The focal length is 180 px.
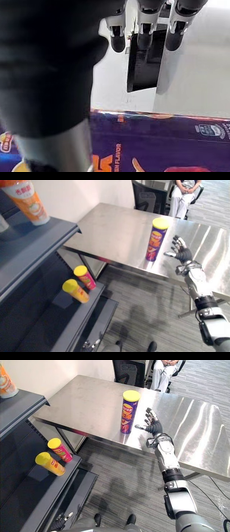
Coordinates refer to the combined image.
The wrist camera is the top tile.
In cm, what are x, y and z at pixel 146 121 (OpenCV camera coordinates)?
(2.2, 2.4, 12.2)

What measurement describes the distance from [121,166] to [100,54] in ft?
0.256

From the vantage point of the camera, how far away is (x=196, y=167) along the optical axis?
4.21 inches

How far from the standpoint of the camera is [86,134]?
7.1 centimetres

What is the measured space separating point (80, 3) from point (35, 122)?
0.126 feet

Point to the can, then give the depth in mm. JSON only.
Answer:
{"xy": [169, 157], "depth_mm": 108}

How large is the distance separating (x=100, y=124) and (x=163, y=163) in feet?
0.146

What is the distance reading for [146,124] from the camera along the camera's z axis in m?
0.120

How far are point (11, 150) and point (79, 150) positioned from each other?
0.213 ft

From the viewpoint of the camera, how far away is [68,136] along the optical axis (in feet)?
0.211

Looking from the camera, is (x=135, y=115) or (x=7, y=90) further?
(x=135, y=115)

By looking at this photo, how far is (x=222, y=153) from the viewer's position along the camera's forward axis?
109 mm

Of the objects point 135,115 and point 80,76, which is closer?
point 80,76

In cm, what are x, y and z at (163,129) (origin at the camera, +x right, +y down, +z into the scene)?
(3.2, 2.9, 11.7)

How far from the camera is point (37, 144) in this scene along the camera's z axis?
6.3 centimetres

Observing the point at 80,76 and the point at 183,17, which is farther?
the point at 183,17

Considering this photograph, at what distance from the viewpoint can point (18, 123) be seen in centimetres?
5.9

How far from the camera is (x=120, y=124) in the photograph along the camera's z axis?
11.8 centimetres
